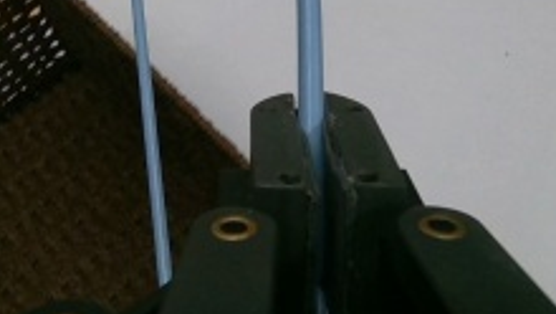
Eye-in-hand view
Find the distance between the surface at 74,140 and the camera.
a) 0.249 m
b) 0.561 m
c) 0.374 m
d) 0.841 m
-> c
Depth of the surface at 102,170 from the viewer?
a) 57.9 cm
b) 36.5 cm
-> b
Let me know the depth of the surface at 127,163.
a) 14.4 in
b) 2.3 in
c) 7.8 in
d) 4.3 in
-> a
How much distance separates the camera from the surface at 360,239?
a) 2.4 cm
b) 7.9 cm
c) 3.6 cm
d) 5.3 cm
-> b
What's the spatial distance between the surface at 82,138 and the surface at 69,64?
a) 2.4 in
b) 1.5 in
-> a
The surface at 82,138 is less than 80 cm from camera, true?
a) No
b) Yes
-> b
